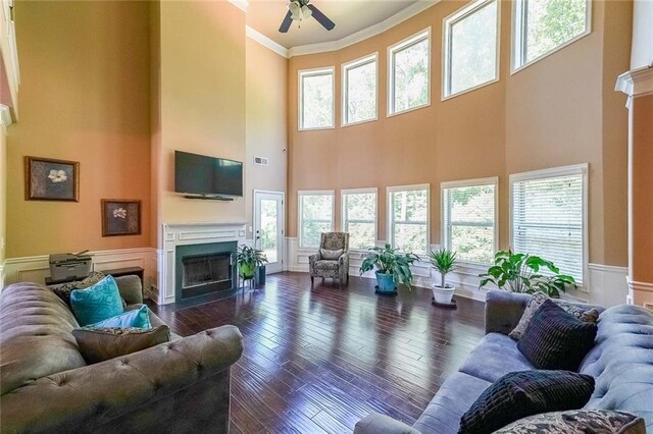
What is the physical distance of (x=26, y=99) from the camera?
3.78 m

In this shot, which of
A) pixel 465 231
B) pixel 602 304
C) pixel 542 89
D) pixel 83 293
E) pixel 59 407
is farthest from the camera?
pixel 465 231

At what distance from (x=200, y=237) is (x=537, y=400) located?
16.5 feet

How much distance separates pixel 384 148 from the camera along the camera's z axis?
6.38 m

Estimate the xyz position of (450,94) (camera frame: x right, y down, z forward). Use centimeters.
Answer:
(239, -237, 533)

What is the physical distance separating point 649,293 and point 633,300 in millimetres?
131

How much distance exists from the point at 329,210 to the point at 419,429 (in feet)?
19.9

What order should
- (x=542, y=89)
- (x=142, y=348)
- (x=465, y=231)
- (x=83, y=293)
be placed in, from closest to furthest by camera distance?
1. (x=142, y=348)
2. (x=83, y=293)
3. (x=542, y=89)
4. (x=465, y=231)

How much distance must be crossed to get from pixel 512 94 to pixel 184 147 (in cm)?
555

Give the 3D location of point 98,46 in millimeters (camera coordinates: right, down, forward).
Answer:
(-3636, -2725, 4414)

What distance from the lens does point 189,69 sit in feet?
16.1

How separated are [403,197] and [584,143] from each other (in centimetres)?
306

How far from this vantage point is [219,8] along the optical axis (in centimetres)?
530

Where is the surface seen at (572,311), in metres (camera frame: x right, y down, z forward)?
(1.69, 0.65, 1.90)

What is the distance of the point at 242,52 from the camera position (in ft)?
18.8

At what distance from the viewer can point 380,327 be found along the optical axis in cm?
366

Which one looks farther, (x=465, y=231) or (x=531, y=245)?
(x=465, y=231)

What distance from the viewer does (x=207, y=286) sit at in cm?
508

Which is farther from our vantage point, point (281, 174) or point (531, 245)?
point (281, 174)

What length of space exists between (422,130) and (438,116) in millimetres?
387

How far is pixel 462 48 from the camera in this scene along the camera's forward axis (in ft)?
17.1

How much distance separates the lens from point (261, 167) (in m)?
6.81

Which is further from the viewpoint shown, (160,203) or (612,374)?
(160,203)
